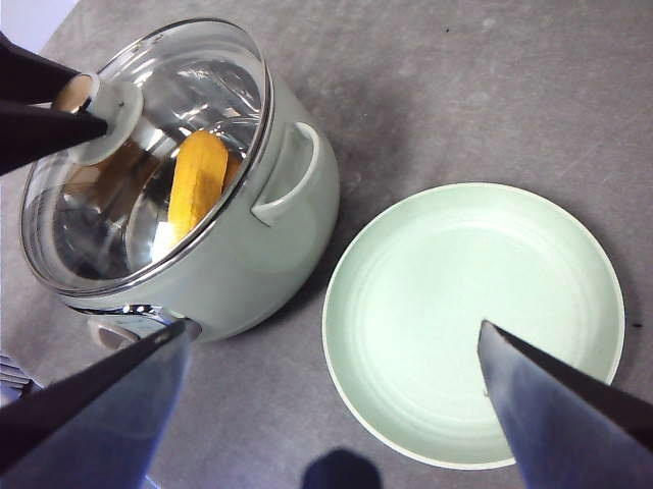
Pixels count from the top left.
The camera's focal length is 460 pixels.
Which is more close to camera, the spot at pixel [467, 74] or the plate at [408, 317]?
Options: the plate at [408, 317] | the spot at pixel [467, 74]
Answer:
the plate at [408, 317]
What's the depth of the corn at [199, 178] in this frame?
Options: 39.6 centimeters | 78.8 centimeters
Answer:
39.6 centimeters
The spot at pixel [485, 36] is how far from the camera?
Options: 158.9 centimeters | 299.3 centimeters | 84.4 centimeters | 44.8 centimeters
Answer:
44.8 centimeters
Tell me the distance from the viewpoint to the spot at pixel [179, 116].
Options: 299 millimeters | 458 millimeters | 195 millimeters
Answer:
458 millimeters
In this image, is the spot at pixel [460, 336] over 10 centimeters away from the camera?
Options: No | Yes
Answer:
Yes
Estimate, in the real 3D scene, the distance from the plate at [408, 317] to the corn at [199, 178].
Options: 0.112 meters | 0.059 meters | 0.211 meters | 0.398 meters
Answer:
0.211 meters
